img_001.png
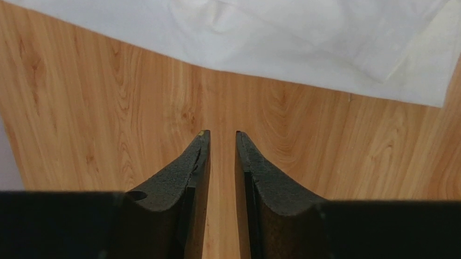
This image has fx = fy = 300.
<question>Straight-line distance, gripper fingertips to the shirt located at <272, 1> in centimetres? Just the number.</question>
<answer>14.2</answer>
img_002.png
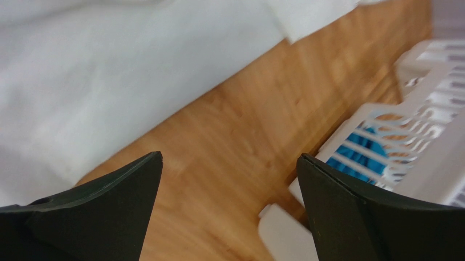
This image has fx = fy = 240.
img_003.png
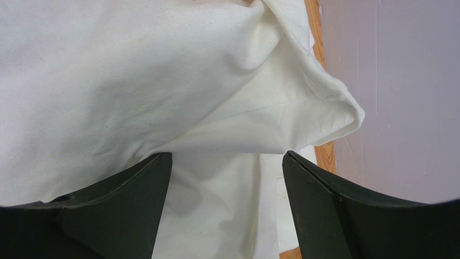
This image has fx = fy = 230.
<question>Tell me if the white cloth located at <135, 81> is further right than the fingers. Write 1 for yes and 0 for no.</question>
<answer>0</answer>
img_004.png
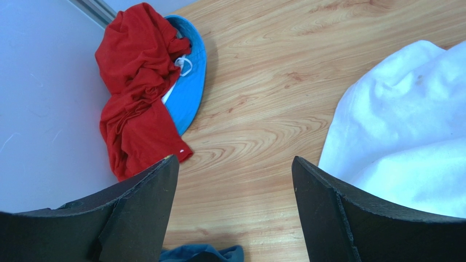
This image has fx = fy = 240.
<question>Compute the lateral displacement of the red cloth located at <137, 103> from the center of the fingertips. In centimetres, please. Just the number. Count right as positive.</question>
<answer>-16.0</answer>
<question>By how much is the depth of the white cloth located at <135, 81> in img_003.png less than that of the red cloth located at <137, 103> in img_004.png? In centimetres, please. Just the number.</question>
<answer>26.6</answer>
